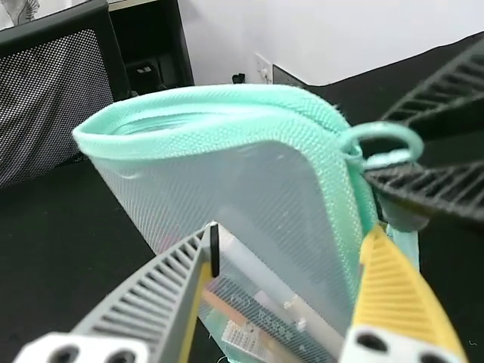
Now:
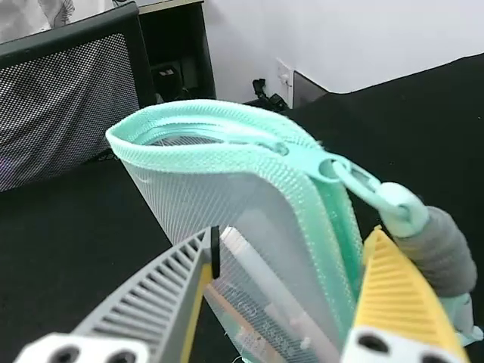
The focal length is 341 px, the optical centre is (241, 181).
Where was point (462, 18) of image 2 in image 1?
[436, 7]
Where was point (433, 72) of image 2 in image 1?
[409, 62]
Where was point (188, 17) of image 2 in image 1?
[164, 13]
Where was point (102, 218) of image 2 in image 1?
[77, 223]
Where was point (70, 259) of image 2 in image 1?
[45, 267]
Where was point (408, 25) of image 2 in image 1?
[384, 16]
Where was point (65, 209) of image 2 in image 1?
[38, 214]
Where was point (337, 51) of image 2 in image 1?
[315, 43]
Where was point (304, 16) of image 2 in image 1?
[281, 9]
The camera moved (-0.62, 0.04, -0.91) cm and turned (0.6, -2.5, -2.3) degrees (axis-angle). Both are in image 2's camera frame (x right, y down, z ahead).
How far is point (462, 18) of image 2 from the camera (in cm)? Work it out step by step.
Same point in image 1: (436, 7)
Lens distortion: small
Without the rotation = (436, 7) rotated by (-0.6, 2.5, 2.3) degrees = (462, 15)
Shift in y = 15 - 18 = -3 px, too small to triangulate
Depth ≈ 74.9 cm
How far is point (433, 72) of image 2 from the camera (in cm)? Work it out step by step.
Same point in image 1: (409, 62)
Lens distortion: small
Without the rotation = (409, 62) rotated by (-0.6, 2.5, 2.3) degrees = (432, 71)
Shift in x = 432 - 433 = -1 px, too small to triangulate
Depth ≈ 57.5 cm
